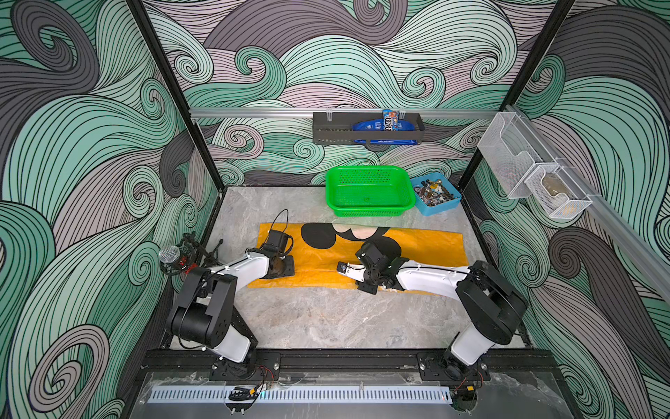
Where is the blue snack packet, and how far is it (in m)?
(391, 120), 0.915 m
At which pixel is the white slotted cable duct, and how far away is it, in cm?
(434, 394), 71.0 cm
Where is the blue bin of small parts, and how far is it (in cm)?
(434, 193), 119.9 cm
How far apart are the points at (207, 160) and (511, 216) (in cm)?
125.8
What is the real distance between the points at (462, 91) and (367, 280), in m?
0.762
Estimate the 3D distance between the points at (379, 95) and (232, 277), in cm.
80.3
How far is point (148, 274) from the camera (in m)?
0.786
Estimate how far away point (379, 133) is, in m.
0.927
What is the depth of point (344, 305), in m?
0.871
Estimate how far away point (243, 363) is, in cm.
63.0
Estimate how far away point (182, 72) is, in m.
0.874
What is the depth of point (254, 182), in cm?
127.2
